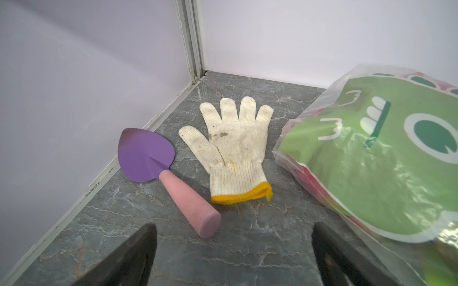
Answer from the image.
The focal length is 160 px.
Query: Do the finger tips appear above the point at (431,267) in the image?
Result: yes
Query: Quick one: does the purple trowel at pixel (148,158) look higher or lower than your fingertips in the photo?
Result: higher
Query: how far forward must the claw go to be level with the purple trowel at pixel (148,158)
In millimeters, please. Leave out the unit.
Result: 138
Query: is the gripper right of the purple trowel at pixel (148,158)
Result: yes
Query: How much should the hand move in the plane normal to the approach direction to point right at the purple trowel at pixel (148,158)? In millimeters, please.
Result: left by 121, down by 41
